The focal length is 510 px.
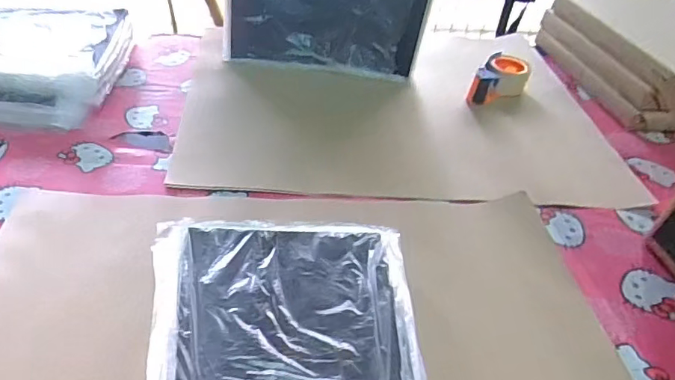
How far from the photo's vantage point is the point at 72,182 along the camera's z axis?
0.75 metres

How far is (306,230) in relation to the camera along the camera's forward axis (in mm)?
675

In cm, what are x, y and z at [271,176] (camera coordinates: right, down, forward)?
(-11.3, -2.1, 83.7)

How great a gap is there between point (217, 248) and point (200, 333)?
0.13 meters

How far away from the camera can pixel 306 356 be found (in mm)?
534

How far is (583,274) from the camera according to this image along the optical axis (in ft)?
2.49

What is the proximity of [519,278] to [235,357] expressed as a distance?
15.55 inches

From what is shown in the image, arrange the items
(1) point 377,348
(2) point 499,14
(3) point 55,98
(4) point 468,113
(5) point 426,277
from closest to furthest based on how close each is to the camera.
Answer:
1. (1) point 377,348
2. (5) point 426,277
3. (3) point 55,98
4. (4) point 468,113
5. (2) point 499,14

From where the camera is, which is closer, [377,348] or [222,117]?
[377,348]

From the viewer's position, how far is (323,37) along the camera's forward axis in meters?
1.09

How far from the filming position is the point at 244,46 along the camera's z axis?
43.29 inches

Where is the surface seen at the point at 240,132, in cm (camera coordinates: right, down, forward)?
(-18.2, -10.4, 92.0)

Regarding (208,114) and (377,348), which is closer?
(377,348)

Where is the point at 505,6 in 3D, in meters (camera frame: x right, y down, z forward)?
(0.532, -0.600, 1.824)

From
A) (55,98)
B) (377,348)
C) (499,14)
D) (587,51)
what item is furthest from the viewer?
(499,14)

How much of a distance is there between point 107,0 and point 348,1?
1.09 m

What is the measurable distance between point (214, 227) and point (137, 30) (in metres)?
1.38

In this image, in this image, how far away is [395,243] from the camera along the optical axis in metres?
0.68

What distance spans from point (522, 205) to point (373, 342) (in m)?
0.39

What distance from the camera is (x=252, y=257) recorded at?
2.054 feet

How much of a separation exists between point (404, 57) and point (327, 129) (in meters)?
0.26

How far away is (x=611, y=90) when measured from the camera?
1163 mm

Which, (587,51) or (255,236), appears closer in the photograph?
(255,236)
